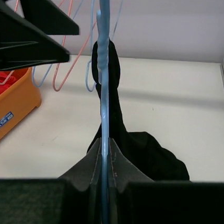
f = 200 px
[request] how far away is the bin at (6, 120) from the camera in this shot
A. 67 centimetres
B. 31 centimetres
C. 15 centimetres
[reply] A. 67 centimetres
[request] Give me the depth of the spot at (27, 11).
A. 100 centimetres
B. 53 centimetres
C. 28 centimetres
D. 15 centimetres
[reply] C. 28 centimetres
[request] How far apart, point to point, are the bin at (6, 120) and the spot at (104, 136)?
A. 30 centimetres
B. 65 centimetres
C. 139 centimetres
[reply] B. 65 centimetres
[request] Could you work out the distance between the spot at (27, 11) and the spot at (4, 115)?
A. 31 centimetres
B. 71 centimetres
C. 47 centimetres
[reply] C. 47 centimetres
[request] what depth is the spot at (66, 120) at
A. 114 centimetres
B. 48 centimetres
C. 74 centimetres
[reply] C. 74 centimetres
